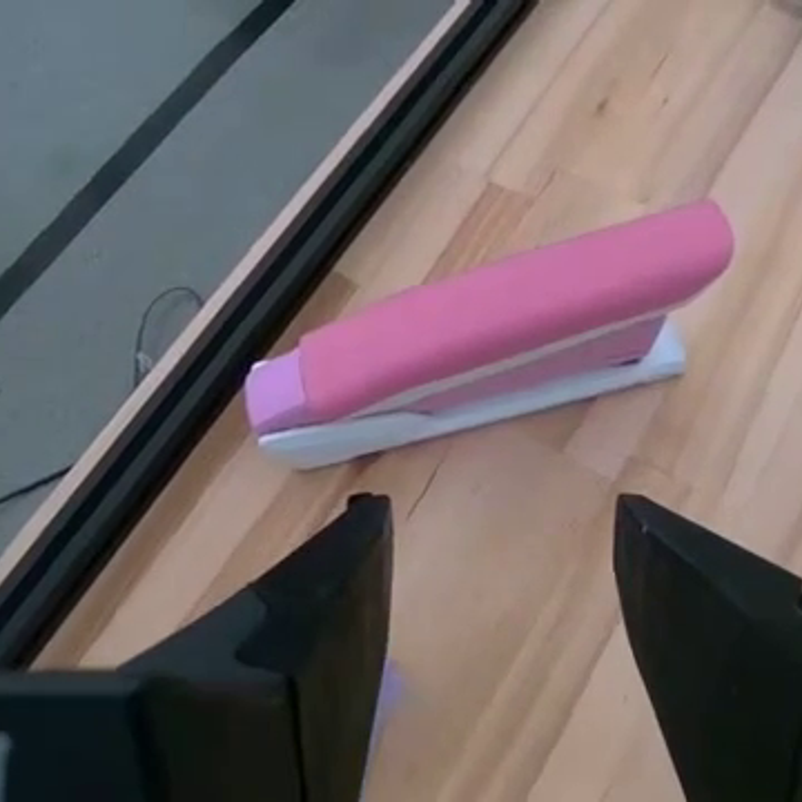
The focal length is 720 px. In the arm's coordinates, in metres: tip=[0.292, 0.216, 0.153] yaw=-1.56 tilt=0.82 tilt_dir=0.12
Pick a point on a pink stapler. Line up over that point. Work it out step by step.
Pink stapler: at (491, 330)
Where the gripper would land: (530, 667)
Error right in the image ≈ -0.006 m
Error up in the image ≈ 0.094 m
Image right, in the arm's axes = (cos(yaw), sin(yaw)) = (cos(-1.56), sin(-1.56)) = (0.011, -1.000)
Image up, in the arm's axes = (-sin(yaw), cos(yaw)) = (1.000, 0.011)
Move = error right × image right + error up × image up = -0.006 × (0.011, -1.000) + 0.094 × (1.000, 0.011) = (0.094, 0.007) m
New position = tip + move = (0.292, 0.216) + (0.094, 0.007) = (0.386, 0.223) m
Length of the move = √(0.094² + 0.007²) = 0.094 m
Lined up before moving (within 0.02 m)? 0.094 ≥ 0.02, so no
